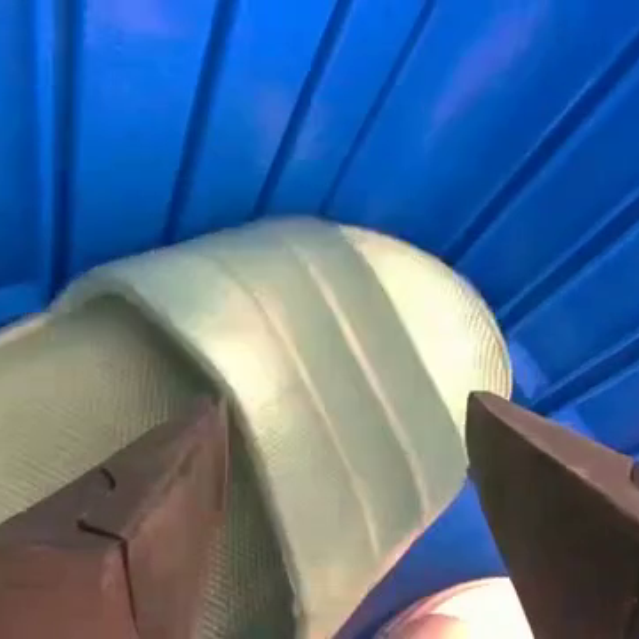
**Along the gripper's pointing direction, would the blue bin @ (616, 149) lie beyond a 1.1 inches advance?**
yes

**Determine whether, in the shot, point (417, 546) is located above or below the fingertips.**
Point (417, 546) appears below the fingertips in the shot.

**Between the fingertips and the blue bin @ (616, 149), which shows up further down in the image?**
In the image, the fingertips appear further down.

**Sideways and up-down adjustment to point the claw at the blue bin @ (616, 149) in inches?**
Move 2.9 inches right and 1.7 inches up.

